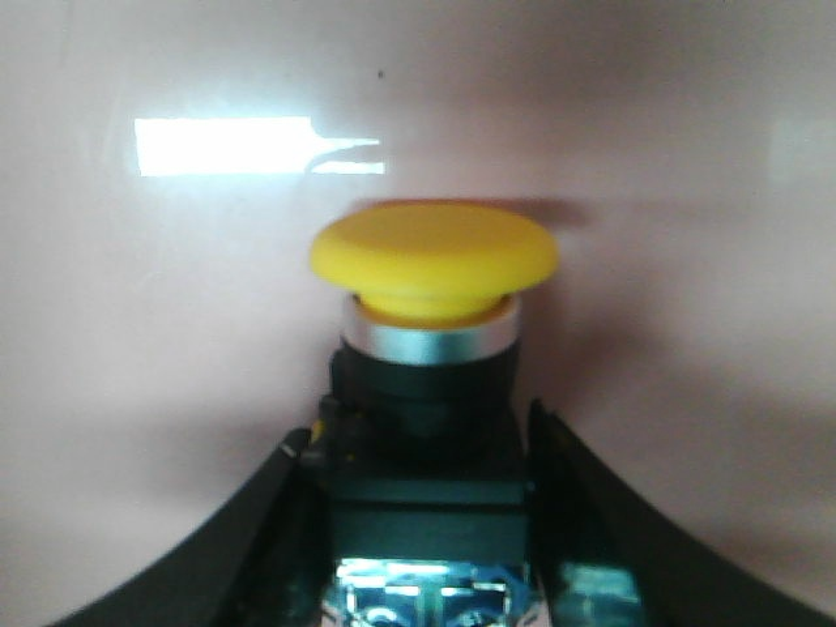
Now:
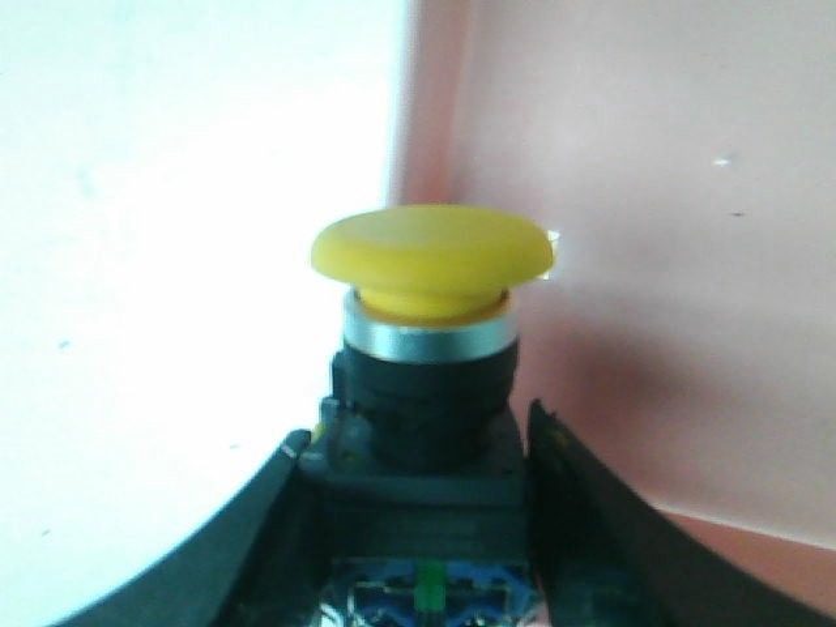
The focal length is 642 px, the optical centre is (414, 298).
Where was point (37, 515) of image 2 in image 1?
out of view
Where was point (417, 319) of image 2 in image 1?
moved
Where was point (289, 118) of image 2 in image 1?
out of view
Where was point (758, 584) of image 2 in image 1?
on the gripper
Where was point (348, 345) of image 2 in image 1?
moved
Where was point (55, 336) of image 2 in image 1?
out of view
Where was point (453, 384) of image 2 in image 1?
moved
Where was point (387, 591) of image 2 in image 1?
moved
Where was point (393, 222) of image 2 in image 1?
moved
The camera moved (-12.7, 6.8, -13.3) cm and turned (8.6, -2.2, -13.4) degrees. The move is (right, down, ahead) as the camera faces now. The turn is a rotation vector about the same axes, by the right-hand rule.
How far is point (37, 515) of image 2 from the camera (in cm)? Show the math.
Match in image 1: out of view, so can't triangulate
Depth ≈ 30.8 cm
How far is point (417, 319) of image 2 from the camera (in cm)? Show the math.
Match in image 1: it moved, so can't triangulate
Depth ≈ 9.2 cm
